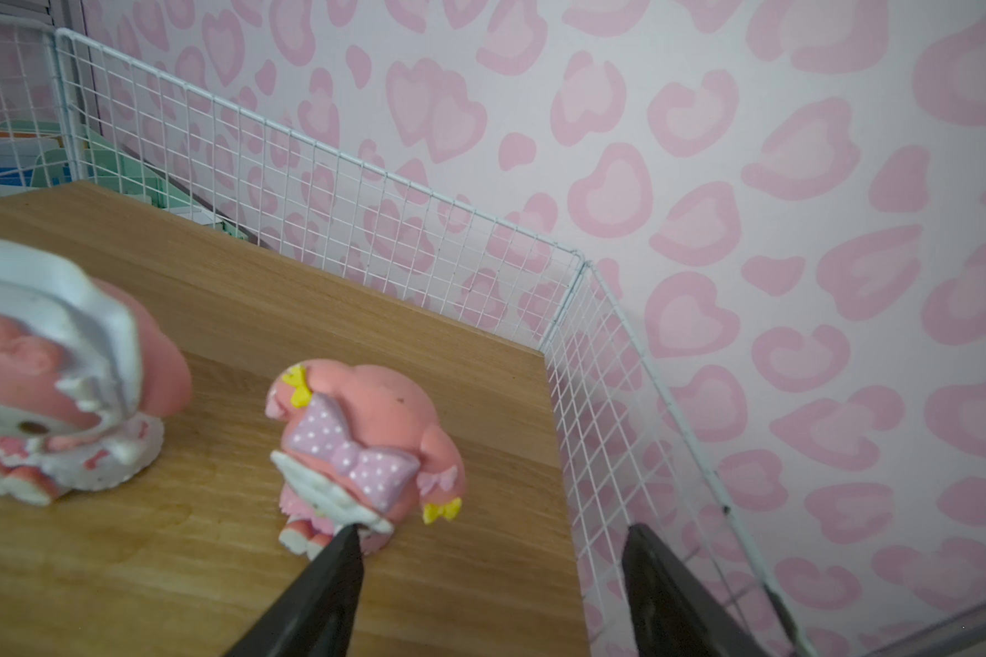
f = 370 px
A mislabeled point sits on the bow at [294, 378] although it was supposed to mark the toy. Is the mistake an offset to the left or right?
right
If you rotated the image a full 360 degrees, which side of the toy would the bow be on, right or left?
right
